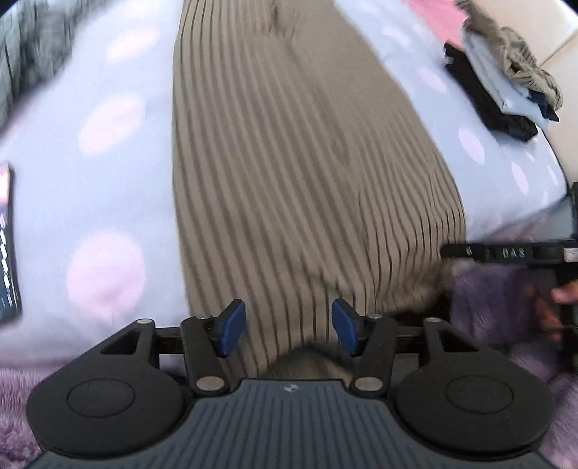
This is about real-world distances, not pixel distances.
Q: I'm wondering how far the spot at pixel 188,215 is from the spot at pixel 233,159. Answer in a sentence.
A: The spot at pixel 188,215 lies at a distance from the spot at pixel 233,159 of about 0.061 meters.
Q: What's the camera depth reading for the spot at pixel 133,312? Answer in a sentence.
A: The camera sees the spot at pixel 133,312 at a depth of 0.175 meters.
Q: distance camera the spot at pixel 314,88
Answer in a sentence.
A: The estimated depth of the spot at pixel 314,88 from the camera is 0.256 meters.
Q: From where this photo was taken, how far away is the spot at pixel 188,215? Answer in a sentence.
A: The spot at pixel 188,215 sits 0.197 meters from the camera.
Q: Identify whichever of the spot at pixel 331,17 and the spot at pixel 242,277 lies farther from the camera. Answer in a sentence.
A: Between the spot at pixel 242,277 and the spot at pixel 331,17, the one that lies farther from the camera is the spot at pixel 331,17.
Q: How far off is the spot at pixel 322,22 from the spot at pixel 331,17? Answer in a sentence.
A: The distance separating the spot at pixel 331,17 and the spot at pixel 322,22 is roughly 0.039 meters.
Q: ok so the spot at pixel 233,159 and the spot at pixel 322,22, which one is further away from the camera in this shot
Answer in a sentence.
A: Given the spot at pixel 233,159 and the spot at pixel 322,22, the farther one from the lens is the spot at pixel 322,22.
